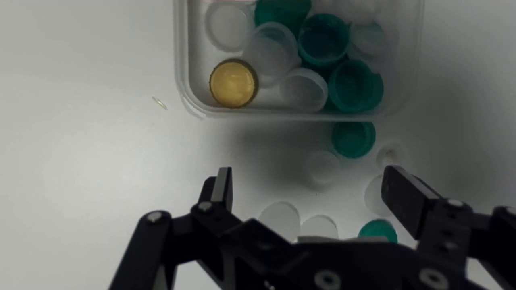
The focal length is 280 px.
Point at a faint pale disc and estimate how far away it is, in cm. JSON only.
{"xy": [278, 218], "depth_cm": 25.9}
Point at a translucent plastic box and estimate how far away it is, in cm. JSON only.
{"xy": [198, 56], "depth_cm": 22.7}
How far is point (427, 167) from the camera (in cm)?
28.6
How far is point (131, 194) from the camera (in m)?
0.234
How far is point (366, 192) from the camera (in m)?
0.275
